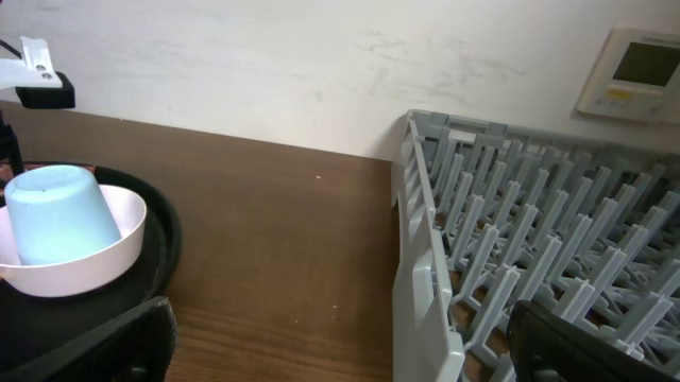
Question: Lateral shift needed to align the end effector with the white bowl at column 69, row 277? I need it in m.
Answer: Roughly 0.206 m to the left for the white bowl at column 69, row 277.

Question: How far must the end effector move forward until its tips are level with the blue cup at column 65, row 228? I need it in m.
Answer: I'd say 0.150 m.

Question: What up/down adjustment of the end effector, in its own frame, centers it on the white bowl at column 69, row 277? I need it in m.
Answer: For the arm to point straight at the white bowl at column 69, row 277, its up/down shift in gripper coordinates is 0.099 m down.

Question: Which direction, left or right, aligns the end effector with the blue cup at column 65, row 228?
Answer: For the blue cup at column 65, row 228, it's left.

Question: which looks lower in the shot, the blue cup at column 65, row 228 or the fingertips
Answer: In the shot, the fingertips appear lower than the blue cup at column 65, row 228.

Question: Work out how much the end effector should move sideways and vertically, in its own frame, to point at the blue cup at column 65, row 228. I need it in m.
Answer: The alignment correction needed for the blue cup at column 65, row 228 in the gripper's own frame is 0.207 m to the left and 0.063 m down.

